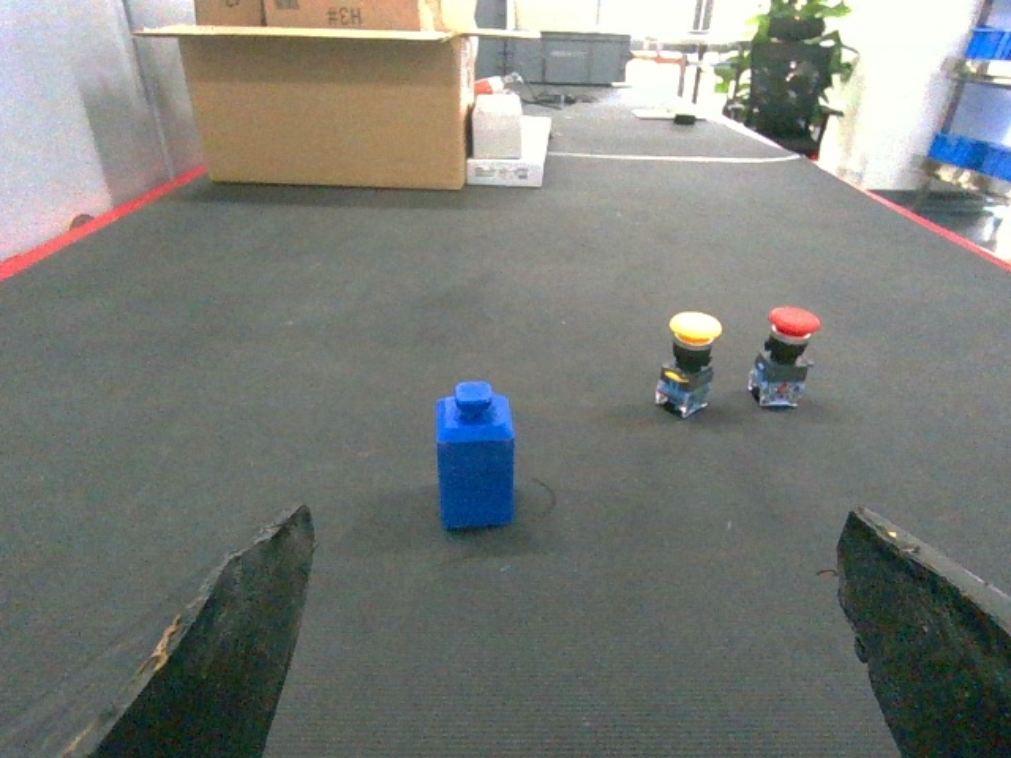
Operator: Determine the physical width of the deep blue bin near [476, 438]. Answer in centimeters.
Robot: Around 4.4 cm
Operator: Need depth of the deep blue bin near [476, 438] from the camera. Answer in centimeters.
Robot: Around 36.9 cm
